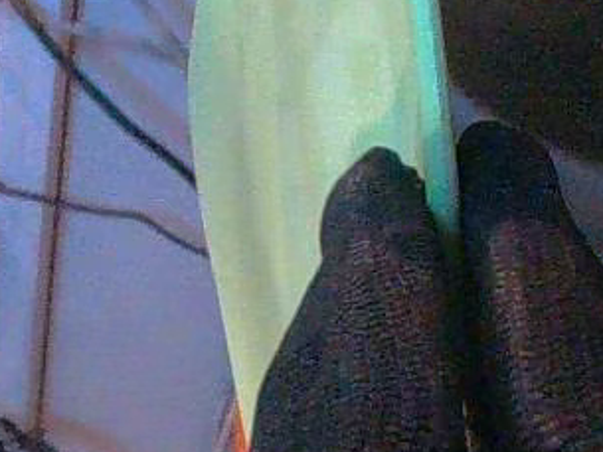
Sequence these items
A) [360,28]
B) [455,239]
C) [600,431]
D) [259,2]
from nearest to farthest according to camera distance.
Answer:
[600,431]
[455,239]
[360,28]
[259,2]

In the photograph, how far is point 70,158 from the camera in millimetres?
517

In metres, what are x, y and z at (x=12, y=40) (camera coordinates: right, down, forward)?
(-0.173, -0.112, 0.486)

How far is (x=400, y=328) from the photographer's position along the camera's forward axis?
0.219 feet

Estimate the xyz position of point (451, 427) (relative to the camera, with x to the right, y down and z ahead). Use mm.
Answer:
(12, 16, 63)

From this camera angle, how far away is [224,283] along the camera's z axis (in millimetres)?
245

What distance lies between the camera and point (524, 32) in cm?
37.3

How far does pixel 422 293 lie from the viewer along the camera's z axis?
0.070 meters

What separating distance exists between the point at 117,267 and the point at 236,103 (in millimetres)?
339

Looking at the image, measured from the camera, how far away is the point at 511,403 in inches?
2.50

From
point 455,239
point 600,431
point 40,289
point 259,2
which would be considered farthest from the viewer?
point 40,289

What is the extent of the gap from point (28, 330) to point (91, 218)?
0.289ft

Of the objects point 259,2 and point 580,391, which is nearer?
point 580,391

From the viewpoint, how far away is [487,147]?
87 millimetres

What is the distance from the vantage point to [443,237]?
81 mm

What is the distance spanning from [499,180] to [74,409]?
547mm

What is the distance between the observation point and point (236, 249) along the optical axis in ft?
0.777

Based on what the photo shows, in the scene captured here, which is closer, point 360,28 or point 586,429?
point 586,429

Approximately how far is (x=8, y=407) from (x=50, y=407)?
0.027m

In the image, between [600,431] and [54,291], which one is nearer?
[600,431]

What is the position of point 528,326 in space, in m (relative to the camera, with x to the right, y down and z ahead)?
(0.019, 0.008, 0.065)

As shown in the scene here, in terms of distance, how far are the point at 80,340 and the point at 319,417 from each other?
52.5 cm

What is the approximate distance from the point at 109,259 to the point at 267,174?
13.79 inches
